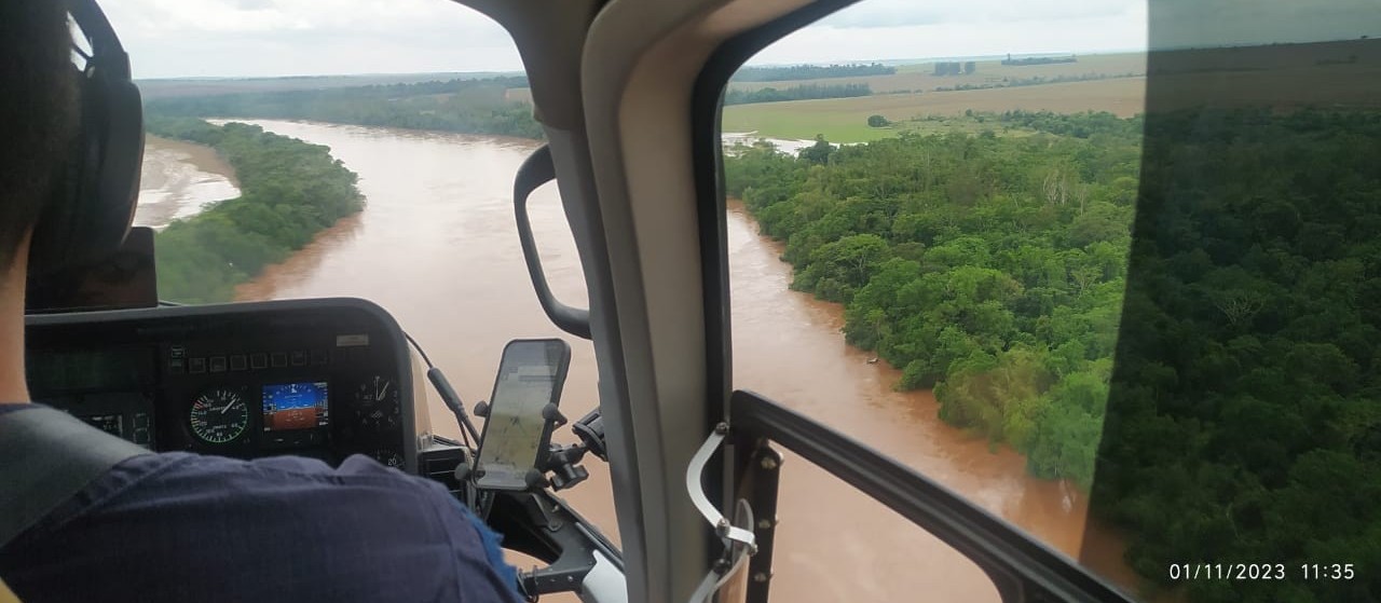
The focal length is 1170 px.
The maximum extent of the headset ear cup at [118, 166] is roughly 0.097 m.
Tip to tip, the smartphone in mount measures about 0.154 m.
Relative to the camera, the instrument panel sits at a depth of 1.162 m.
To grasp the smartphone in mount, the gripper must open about 0.067 m.
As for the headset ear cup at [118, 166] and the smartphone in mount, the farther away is the smartphone in mount.
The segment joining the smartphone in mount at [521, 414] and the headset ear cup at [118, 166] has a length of 0.559 m.
